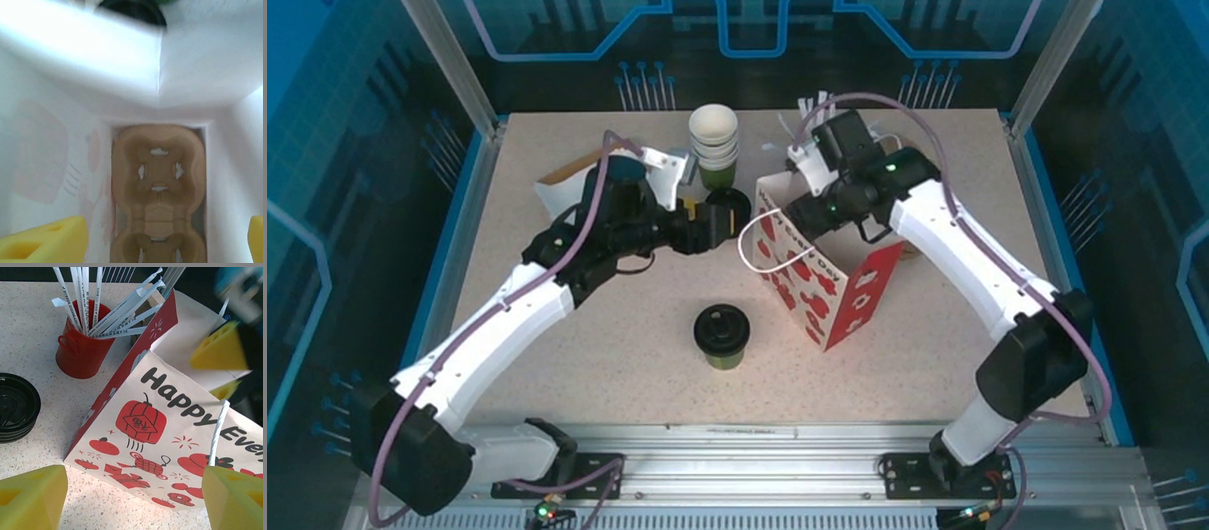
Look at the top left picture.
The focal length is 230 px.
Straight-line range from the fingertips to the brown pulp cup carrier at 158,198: 7 inches.
